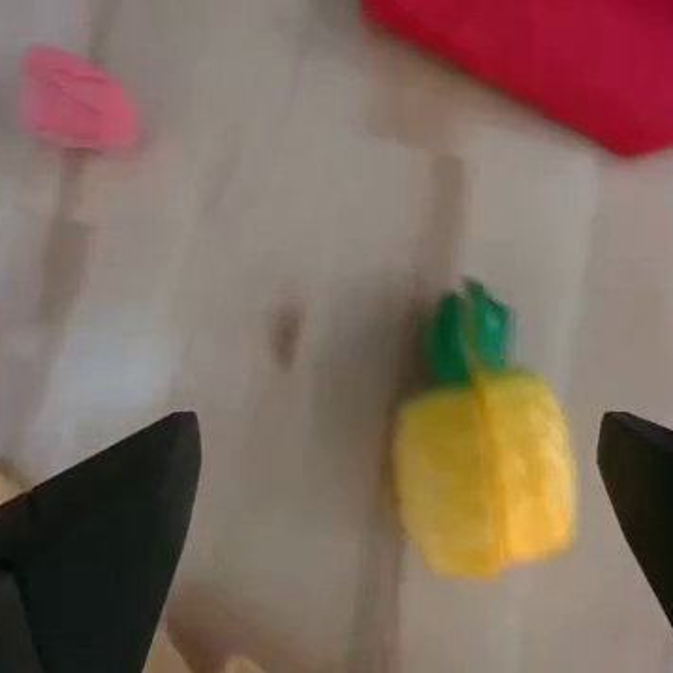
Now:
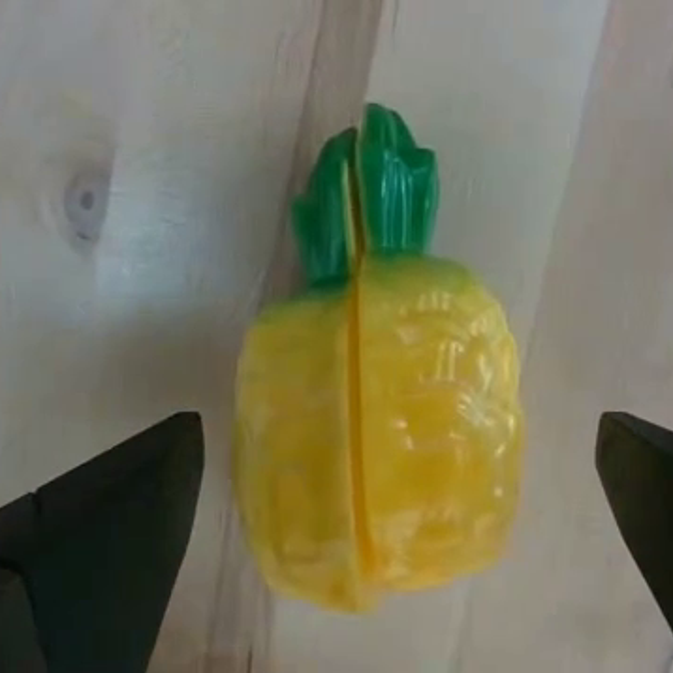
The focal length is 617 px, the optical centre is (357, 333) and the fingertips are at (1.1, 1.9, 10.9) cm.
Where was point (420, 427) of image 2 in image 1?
[528, 462]
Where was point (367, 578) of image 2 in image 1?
[502, 551]
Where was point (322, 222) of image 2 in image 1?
[449, 346]
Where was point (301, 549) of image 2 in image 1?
[456, 532]
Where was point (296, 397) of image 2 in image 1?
[444, 443]
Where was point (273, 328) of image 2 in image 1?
[426, 405]
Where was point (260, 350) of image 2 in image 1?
[415, 417]
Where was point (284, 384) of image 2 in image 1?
[435, 437]
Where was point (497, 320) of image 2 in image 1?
[553, 400]
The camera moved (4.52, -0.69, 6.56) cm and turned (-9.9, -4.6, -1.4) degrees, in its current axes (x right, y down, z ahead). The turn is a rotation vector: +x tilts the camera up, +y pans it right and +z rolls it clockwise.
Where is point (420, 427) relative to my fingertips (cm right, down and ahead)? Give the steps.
In image 1: (528, 462)
Lens distortion: small
Corrected for the turn = (528, 462) rotated by (9.9, 4.6, 1.4) degrees = (576, 360)
Disparity in x = 576 - 420 = 156 px
Pixels from centre = 576 - 357 = 219 px
Depth = (focal length · move right - pixels from centre · move ahead) / disparity = (617 · 4.52 - 219 · 6.56) / 156 = (2788.84 - 1436.64) / 156 = 1352.2 / 156 = 8.7 cm
Right of the camera = (x - centre x) · depth / focal length = (420 - 357) · 8.7 / 617 = 0.9 cm
Down from the camera = (y - centre y) · depth / focal length = (427 - 333) · 8.7 / 617 = 1.3 cm
From the fingertips = (right, down, depth) - fingertips = (0.9, 1.3, 8.7) - (1.1, 1.9, 10.9) = (-0.2, -0.6, -2.2) cm
Is that point where the fingertips would close? maybe
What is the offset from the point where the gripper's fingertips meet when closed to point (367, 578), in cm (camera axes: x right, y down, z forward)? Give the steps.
In image 1: (502, 551)
Lens distortion: small
Corrected for the turn = (502, 551) rotated by (9.9, 4.6, 1.4) degrees = (544, 444)
Disparity in x = 544 - 367 = 177 px
Pixels from centre = 544 - 357 = 187 px
Depth = (focal length · move right - pixels from centre · move ahead) / disparity = (617 · 4.52 - 187 · 6.56) / 177 = (2788.84 - 1226.72) / 177 = 1562.12 / 177 = 8.8 cm
Right of the camera = (x - centre x) · depth / focal length = (367 - 357) · 8.8 / 617 = 0.1 cm
Down from the camera = (y - centre y) · depth / focal length = (578 - 333) · 8.8 / 617 = 3.5 cm
From the fingertips = (right, down, depth) - fingertips = (0.1, 3.5, 8.8) - (1.1, 1.9, 10.9) = (-1.0, 1.6, -2.1) cm
Is that point where the fingertips would close? maybe
